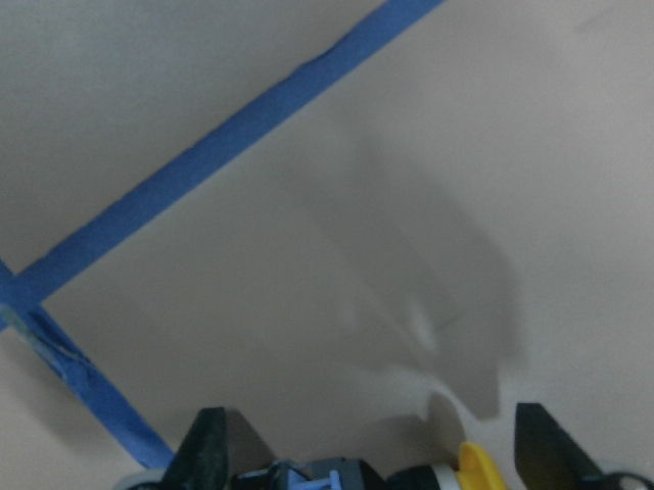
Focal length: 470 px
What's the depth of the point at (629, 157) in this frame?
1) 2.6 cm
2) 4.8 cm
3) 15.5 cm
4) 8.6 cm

3) 15.5 cm

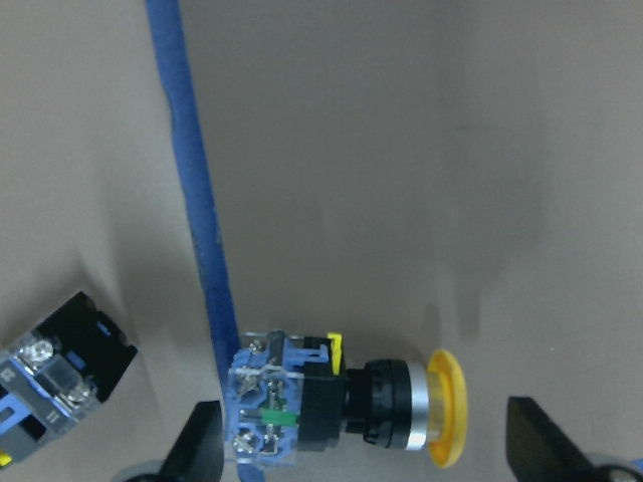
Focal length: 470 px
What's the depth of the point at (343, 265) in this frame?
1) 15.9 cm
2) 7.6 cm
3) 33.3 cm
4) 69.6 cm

1) 15.9 cm

